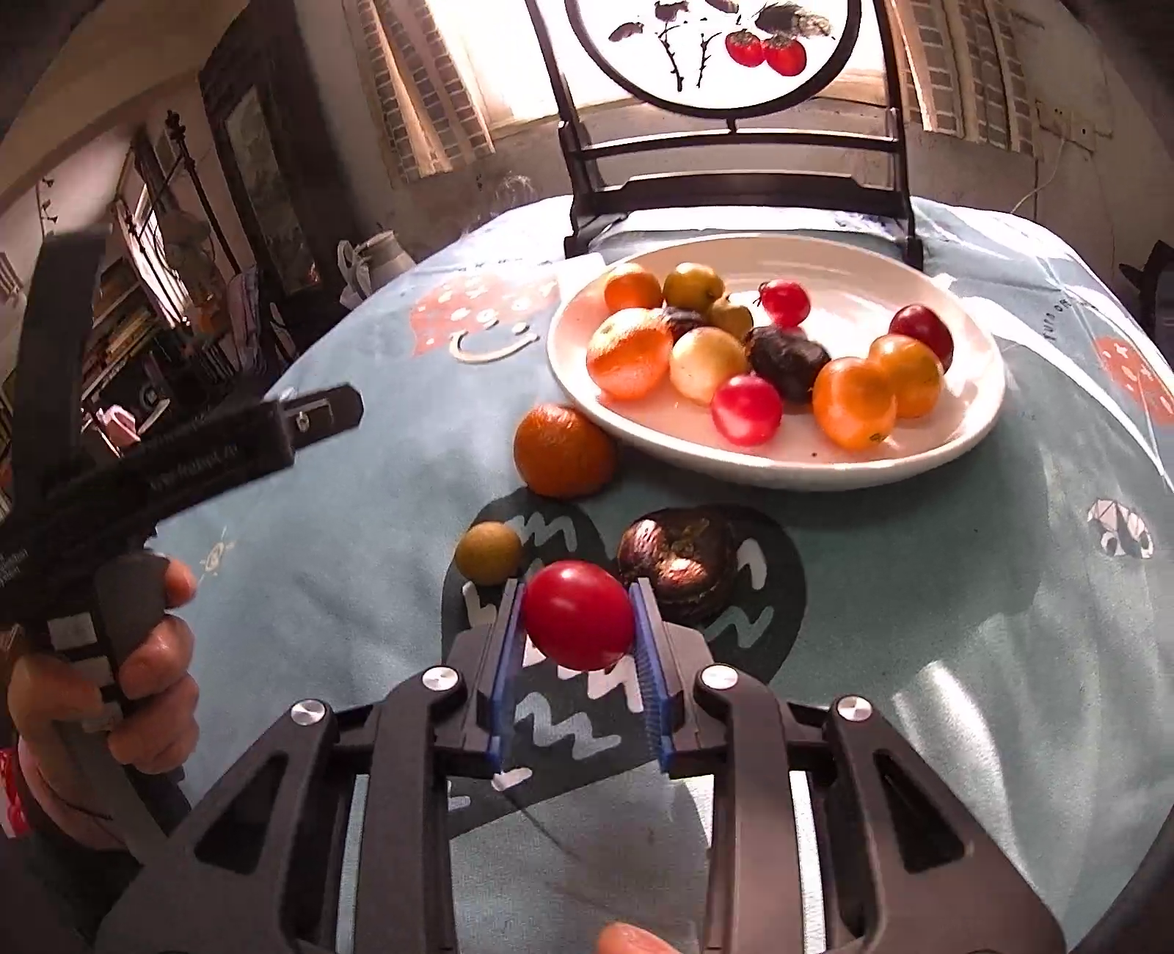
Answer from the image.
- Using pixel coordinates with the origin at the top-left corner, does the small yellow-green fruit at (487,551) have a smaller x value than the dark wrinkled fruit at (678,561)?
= yes
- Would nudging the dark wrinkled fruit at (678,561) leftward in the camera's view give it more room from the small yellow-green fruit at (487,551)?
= no
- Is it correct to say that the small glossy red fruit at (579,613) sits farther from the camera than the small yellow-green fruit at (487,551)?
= no
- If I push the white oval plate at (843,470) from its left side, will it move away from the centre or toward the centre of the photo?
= away from the centre
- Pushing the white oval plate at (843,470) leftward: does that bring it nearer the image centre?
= yes
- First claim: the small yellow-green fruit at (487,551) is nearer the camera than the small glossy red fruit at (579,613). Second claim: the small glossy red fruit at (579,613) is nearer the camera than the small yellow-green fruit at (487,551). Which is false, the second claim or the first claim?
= the first claim
